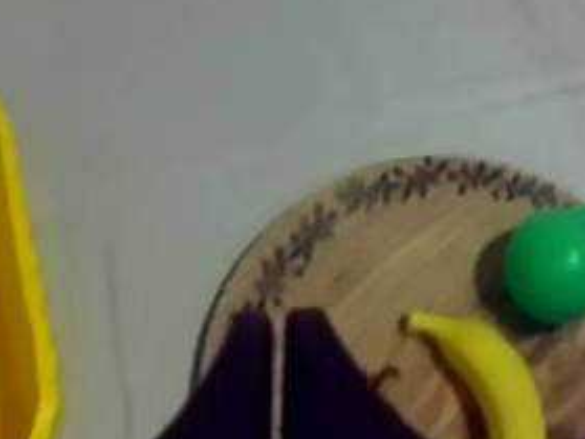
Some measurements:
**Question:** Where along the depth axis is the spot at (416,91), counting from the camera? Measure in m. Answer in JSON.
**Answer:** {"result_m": 0.577}

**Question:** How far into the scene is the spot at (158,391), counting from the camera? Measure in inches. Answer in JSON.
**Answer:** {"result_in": 17.9}

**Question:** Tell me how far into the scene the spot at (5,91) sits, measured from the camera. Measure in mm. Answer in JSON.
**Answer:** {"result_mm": 520}

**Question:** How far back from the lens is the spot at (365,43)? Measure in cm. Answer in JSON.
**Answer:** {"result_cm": 59.0}

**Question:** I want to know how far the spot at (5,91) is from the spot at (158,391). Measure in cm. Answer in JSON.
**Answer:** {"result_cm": 22.9}

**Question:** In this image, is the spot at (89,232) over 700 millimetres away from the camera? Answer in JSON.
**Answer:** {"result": false}

